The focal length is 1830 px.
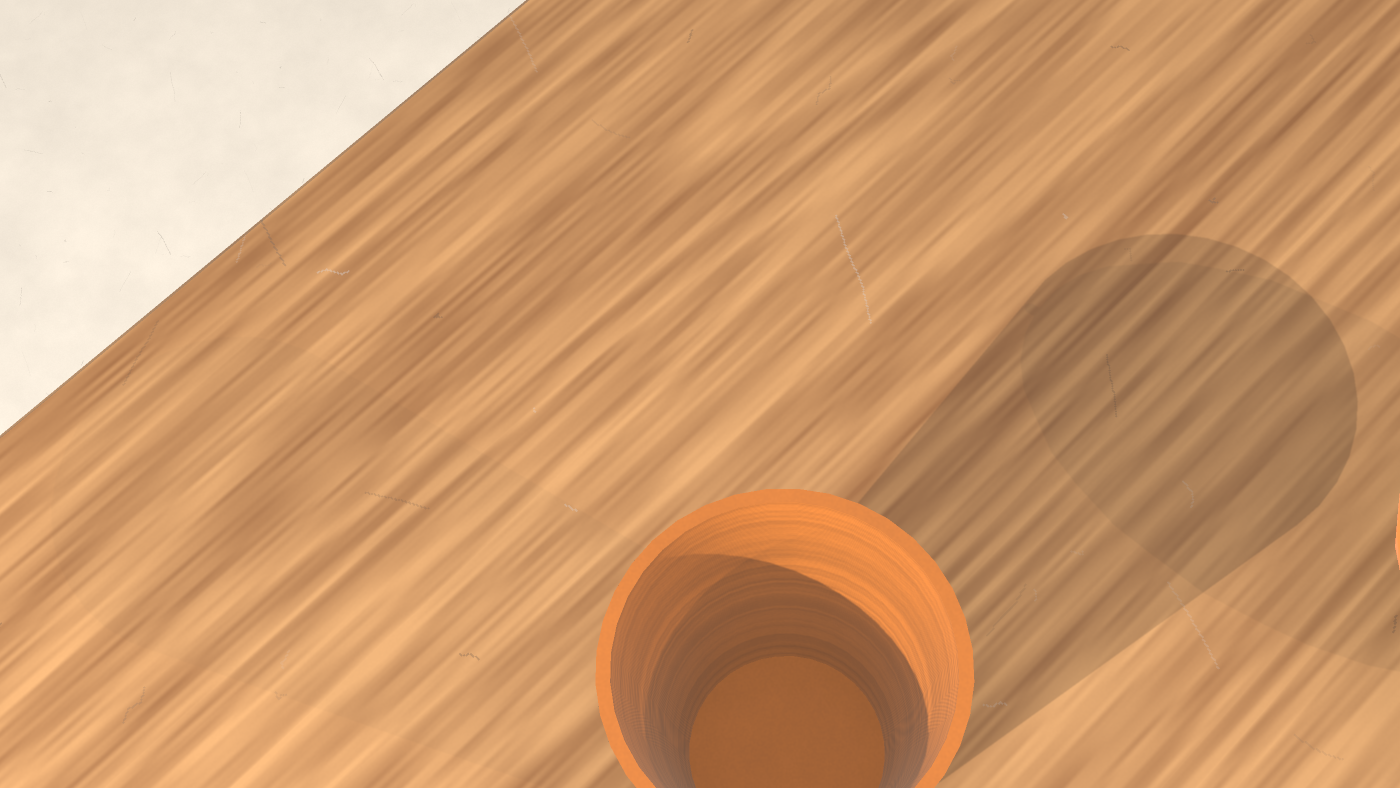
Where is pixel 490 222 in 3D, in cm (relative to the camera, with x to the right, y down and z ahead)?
(-5.9, -4.8, 51.1)

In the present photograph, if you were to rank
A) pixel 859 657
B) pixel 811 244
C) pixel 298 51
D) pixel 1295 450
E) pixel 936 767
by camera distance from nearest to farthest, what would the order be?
1. pixel 936 767
2. pixel 859 657
3. pixel 1295 450
4. pixel 811 244
5. pixel 298 51

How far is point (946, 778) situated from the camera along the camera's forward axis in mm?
445

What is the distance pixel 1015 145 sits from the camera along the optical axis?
0.512 meters

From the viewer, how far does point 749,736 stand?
1.466 feet

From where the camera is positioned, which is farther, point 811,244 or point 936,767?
point 811,244

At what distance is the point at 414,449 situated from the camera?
485 millimetres

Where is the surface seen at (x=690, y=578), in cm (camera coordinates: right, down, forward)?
(-0.2, 4.0, 39.9)

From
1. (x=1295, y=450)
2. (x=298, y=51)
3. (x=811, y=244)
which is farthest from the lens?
(x=298, y=51)

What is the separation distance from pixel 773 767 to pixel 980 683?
56 mm

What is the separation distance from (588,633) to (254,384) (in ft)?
0.382

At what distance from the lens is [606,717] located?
1.205 feet

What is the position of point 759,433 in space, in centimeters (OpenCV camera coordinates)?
(1.6, 1.0, 48.2)

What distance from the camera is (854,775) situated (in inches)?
17.40

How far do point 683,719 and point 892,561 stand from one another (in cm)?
8.1

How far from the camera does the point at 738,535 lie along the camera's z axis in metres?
0.394

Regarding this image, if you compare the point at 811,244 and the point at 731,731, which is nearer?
the point at 731,731

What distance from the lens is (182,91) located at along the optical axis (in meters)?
1.285

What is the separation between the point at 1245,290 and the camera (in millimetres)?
491

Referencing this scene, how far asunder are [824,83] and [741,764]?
7.75 inches

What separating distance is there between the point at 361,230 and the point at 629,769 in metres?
0.208

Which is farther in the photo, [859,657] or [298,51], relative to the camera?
[298,51]

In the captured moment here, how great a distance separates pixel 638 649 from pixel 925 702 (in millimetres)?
64
